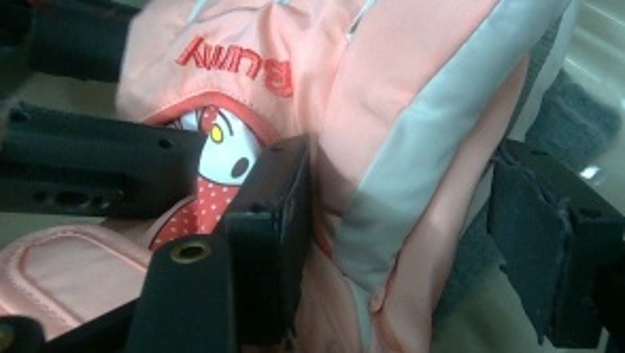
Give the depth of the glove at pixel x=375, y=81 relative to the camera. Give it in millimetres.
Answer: That's 76 millimetres.
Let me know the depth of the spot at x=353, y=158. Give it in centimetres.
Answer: It's roughly 8.1 centimetres from the lens.
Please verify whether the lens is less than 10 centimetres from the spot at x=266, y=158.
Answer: yes
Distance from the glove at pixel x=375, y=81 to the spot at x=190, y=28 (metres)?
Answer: Straight line: 0.045 metres.
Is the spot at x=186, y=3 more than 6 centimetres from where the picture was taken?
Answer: yes
